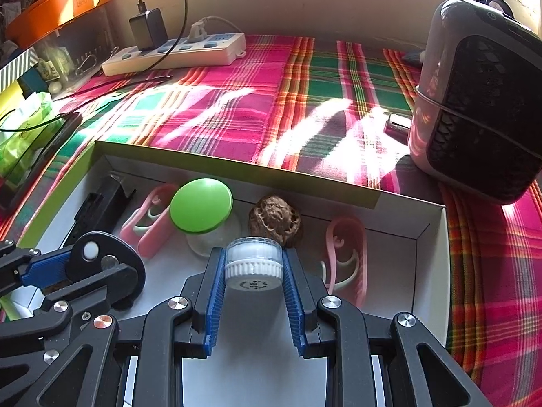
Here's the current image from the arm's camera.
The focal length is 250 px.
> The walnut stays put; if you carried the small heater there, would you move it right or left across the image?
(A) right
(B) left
B
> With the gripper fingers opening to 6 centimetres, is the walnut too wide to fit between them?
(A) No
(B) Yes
A
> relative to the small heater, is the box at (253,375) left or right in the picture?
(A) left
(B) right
A
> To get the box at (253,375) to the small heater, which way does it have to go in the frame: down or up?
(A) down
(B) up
B
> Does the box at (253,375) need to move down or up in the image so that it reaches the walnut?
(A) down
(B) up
B
